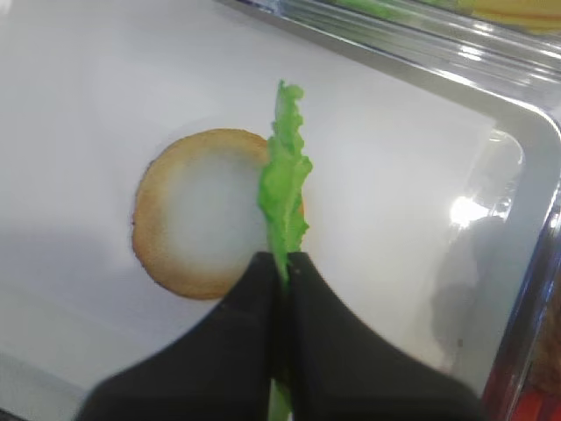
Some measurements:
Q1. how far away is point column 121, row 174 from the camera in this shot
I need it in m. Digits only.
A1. 0.258

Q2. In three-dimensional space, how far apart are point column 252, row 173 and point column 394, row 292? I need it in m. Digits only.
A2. 0.107

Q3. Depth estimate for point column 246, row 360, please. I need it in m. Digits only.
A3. 0.064

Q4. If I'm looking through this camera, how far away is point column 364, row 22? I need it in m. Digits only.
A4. 0.244

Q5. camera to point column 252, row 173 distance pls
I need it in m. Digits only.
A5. 0.243

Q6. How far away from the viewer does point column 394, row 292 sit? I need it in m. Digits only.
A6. 0.249

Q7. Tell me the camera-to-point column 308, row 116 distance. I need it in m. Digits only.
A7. 0.257

